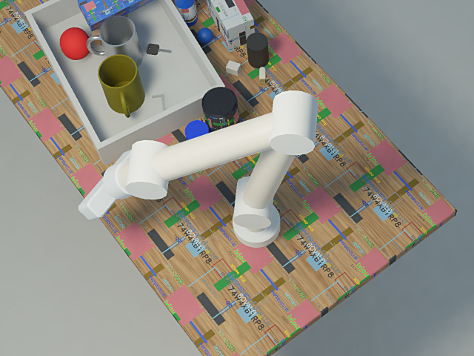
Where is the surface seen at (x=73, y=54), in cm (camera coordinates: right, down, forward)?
(-36.2, -27.3, 216.7)

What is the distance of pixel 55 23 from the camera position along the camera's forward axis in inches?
89.00

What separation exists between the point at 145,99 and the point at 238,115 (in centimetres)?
22.9

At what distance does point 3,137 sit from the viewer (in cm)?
285.5

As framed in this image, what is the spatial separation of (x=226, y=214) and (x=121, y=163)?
0.33 meters

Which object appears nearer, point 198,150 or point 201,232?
point 198,150

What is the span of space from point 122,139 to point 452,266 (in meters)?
1.02

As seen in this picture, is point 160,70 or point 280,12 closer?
point 160,70

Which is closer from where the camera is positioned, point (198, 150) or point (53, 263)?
point (198, 150)

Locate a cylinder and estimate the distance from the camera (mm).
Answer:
(258, 50), 2113 mm

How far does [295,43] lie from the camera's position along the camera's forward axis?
219.9 cm

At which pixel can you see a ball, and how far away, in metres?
(204,35), 2.186 metres

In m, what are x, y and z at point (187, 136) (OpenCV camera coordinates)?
(-0.102, -0.087, 2.037)

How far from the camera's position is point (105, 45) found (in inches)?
82.96

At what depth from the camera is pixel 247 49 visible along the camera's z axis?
6.994 ft

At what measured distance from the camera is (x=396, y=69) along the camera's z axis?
112.77 inches

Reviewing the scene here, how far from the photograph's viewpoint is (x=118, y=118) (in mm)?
2143

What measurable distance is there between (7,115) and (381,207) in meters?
1.33

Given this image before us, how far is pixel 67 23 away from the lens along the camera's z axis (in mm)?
2262
